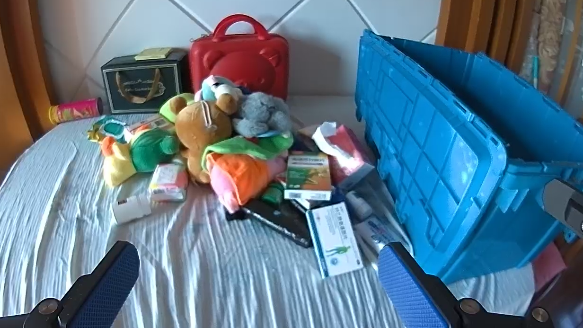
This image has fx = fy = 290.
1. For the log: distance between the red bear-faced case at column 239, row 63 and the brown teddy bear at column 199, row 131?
33.1 cm or so.
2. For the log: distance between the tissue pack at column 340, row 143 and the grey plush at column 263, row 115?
18.0 cm or so.
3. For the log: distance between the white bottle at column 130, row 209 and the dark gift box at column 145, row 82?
48.4 cm or so.
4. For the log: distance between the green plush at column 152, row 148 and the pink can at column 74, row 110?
51.8 cm or so.
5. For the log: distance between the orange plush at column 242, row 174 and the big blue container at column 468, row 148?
38.4 cm or so.
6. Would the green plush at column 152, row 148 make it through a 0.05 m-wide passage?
Nope
